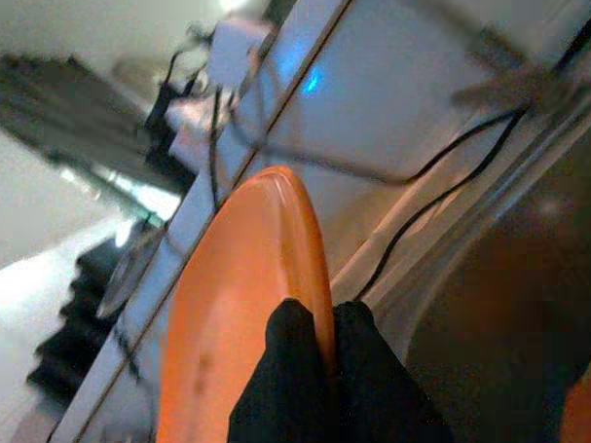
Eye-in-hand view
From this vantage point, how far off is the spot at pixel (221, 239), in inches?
Roughly 8 in

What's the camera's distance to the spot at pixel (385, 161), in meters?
Roughly 0.40 m

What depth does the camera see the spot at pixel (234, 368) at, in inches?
Roughly 7 in

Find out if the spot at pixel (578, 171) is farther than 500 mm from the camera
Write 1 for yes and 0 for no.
0

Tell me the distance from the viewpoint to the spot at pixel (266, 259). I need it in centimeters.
Roughly 16 cm

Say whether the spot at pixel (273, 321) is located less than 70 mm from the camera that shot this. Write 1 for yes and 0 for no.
0

